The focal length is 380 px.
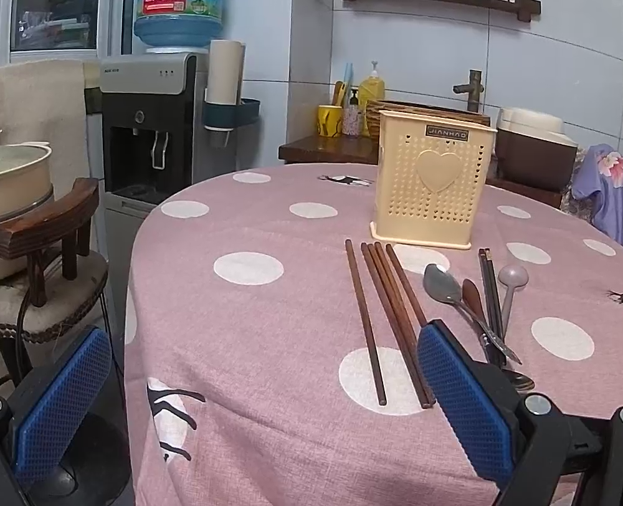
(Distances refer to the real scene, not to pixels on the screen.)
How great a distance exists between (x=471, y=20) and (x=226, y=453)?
143.1 centimetres

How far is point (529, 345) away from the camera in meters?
0.286

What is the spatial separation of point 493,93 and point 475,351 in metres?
1.218

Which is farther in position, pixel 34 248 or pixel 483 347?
pixel 34 248

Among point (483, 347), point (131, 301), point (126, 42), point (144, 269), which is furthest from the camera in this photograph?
point (126, 42)

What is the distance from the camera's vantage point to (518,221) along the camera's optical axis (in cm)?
58.7

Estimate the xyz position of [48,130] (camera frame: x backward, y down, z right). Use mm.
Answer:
(-787, -311, -681)

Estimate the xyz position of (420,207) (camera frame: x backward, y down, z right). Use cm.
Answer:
(-44.8, -5.3, 13.2)

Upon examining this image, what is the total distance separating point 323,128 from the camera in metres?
1.253

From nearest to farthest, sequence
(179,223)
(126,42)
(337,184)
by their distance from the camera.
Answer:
(179,223)
(337,184)
(126,42)

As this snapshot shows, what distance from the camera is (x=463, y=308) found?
1.078ft

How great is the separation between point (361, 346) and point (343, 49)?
129.9cm

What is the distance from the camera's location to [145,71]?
2.690ft

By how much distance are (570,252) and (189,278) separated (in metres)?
0.525

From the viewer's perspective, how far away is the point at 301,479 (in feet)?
0.616

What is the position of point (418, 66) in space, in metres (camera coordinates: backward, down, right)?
(-1.226, -0.656, 0.404)

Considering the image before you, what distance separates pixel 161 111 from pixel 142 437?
836 mm

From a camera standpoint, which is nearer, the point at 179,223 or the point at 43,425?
the point at 43,425

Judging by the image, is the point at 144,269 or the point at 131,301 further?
the point at 144,269

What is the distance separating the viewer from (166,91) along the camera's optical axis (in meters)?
0.825

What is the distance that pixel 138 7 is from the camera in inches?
31.64

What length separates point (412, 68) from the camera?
1.235 m

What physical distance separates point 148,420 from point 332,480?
138 mm
